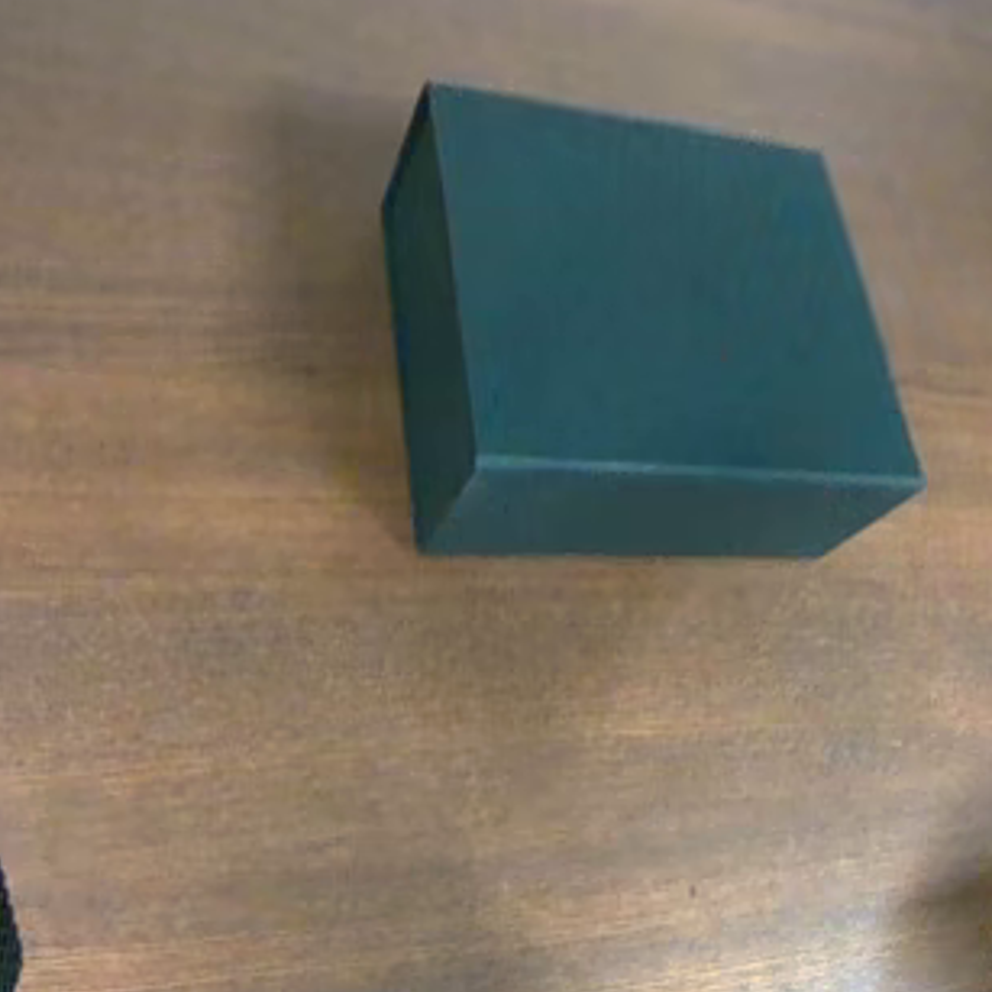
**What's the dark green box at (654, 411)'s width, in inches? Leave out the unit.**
8.4

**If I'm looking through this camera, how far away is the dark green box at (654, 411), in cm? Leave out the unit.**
40.6

